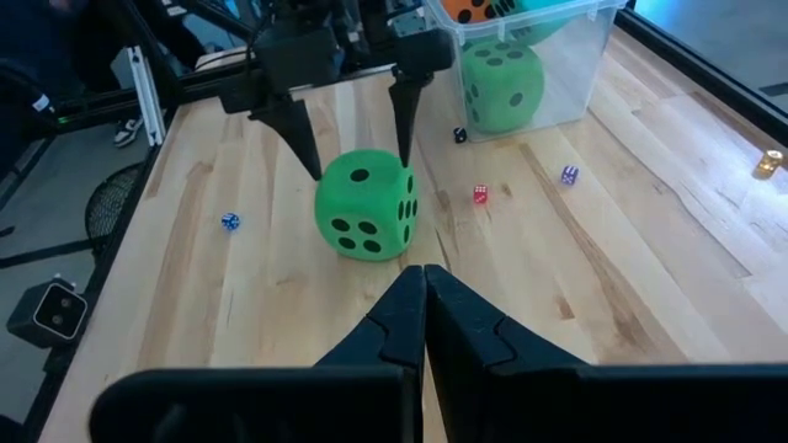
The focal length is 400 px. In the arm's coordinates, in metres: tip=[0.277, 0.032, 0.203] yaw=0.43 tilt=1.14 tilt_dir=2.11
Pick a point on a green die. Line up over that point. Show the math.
Green die: at (504, 84)
Going straight down, the gripper lands: below the image
Gap right in the image: about 0.079 m
Gap up in the image: about 0.336 m
Image right, in the arm's axes = (cos(yaw), sin(yaw)) = (cos(0.43), sin(0.43)) = (0.909, 0.417)
Image up, in the arm's axes = (-sin(yaw), cos(yaw)) = (-0.417, 0.909)
Move = gap right * image right + gap up * image up = 0.079 * (0.909, 0.417) + 0.336 * (-0.417, 0.909) = (-0.068, 0.338) m
New position = tip + move = (0.277, 0.032) + (-0.068, 0.338) = (0.209, 0.370) m
Distance to move = sqrt((-0.068)^2 + 0.338^2) = 0.345 m
Lined up already (within 0.02 m)? 0.345 >= 0.02, so no
